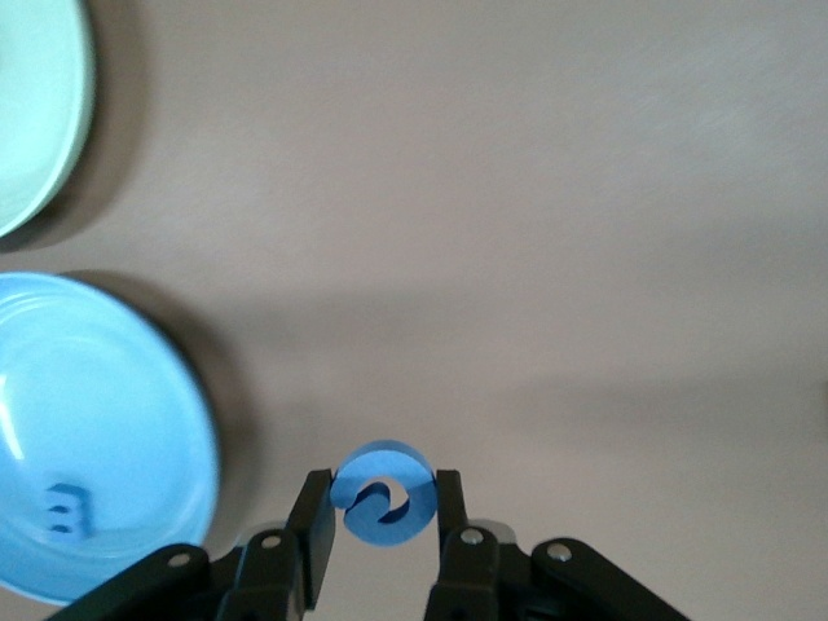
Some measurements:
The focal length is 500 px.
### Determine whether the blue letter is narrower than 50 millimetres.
yes

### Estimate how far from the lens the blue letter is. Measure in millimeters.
148 millimetres

